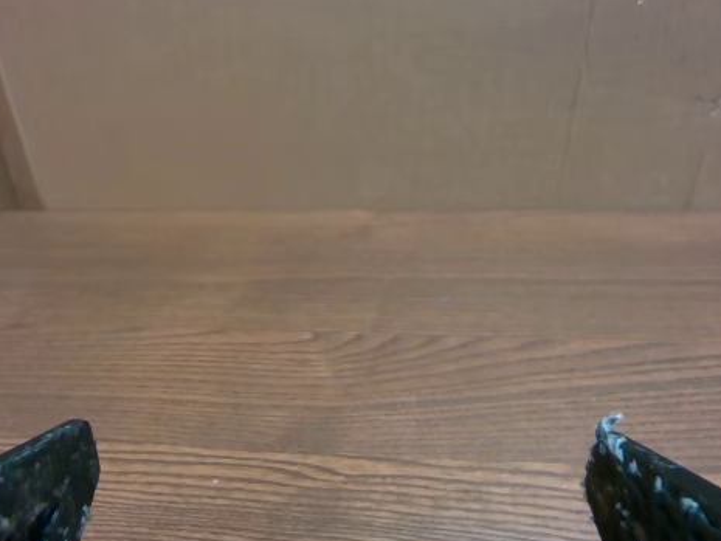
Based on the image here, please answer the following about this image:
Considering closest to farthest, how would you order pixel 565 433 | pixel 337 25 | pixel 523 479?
1. pixel 523 479
2. pixel 565 433
3. pixel 337 25

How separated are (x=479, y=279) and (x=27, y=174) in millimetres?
602

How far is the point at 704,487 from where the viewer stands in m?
0.07

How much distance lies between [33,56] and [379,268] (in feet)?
1.60

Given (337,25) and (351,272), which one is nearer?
(351,272)

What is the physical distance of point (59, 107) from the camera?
61.1cm

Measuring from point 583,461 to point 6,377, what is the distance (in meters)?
0.41

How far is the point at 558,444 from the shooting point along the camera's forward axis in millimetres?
304

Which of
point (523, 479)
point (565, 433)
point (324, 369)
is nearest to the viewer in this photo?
point (523, 479)

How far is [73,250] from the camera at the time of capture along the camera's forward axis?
0.56 metres

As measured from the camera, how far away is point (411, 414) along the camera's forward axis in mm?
329

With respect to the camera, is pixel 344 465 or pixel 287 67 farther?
pixel 287 67

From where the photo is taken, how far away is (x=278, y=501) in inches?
10.87

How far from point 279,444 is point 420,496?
0.09 metres

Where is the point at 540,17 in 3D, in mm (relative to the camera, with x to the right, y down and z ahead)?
(183, -258, 516)

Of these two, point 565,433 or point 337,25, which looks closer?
point 565,433

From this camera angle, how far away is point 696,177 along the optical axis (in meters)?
0.58

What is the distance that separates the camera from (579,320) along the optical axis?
0.41 m

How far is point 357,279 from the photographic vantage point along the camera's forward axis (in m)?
0.48

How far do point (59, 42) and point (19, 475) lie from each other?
0.66 meters

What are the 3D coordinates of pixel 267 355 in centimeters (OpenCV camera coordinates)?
(-7.2, 6.6, 38.7)

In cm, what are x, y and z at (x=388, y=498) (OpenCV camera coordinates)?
(1.5, 12.5, 27.6)

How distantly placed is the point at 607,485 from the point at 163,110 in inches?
24.62
